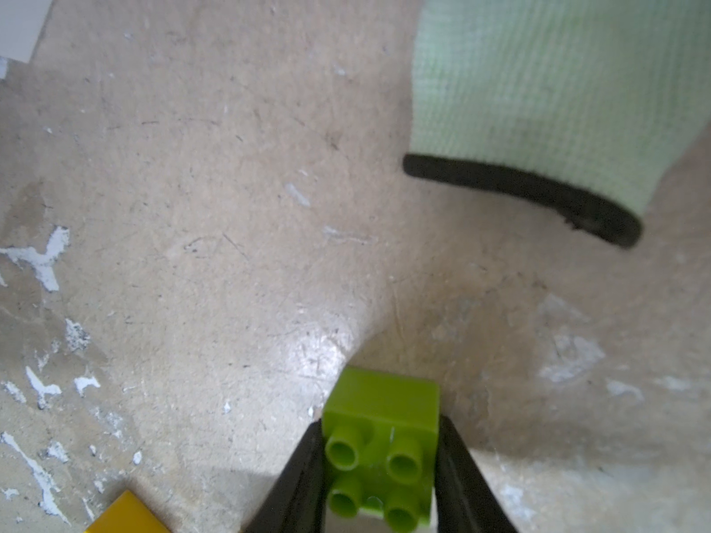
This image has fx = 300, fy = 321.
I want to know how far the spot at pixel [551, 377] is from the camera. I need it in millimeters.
82 millimeters
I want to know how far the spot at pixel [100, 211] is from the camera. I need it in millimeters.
116 millimeters
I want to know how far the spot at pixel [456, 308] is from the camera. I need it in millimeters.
85 millimeters
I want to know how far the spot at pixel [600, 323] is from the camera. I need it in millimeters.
75 millimeters
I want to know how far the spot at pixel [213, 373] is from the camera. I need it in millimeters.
120 millimeters
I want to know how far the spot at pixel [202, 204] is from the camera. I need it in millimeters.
102 millimeters
